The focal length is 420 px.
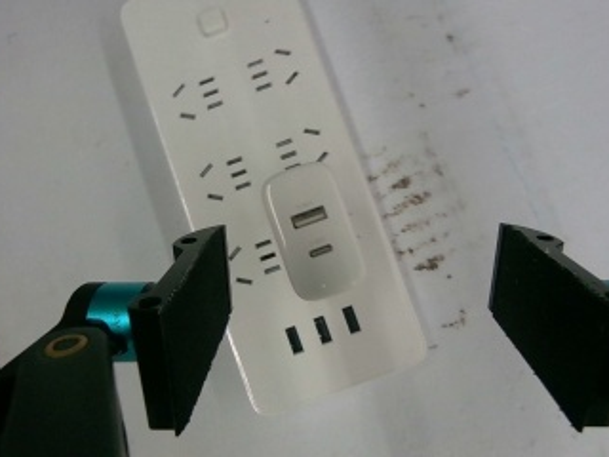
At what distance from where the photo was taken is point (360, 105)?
226mm

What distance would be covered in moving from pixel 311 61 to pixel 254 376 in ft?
0.497

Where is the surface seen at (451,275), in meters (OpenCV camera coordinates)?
(0.078, 0.025, 0.217)

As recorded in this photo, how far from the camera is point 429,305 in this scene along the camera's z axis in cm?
21.7

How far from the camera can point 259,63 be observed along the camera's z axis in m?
0.201

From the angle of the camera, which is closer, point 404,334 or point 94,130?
point 404,334

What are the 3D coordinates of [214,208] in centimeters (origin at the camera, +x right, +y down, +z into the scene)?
(-4.3, -0.9, 19.8)

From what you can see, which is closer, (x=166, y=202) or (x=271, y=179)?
(x=271, y=179)

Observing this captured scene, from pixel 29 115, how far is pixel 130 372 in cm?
15.5

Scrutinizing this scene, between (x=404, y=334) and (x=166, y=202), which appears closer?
(x=404, y=334)

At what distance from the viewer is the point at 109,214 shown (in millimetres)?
231

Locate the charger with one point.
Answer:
(314,240)

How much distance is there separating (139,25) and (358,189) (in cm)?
13.5

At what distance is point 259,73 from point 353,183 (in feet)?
0.230

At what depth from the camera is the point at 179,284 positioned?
0.077m

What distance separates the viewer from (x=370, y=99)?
0.740 feet

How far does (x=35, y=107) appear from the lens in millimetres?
237

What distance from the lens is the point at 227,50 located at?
20.2 cm
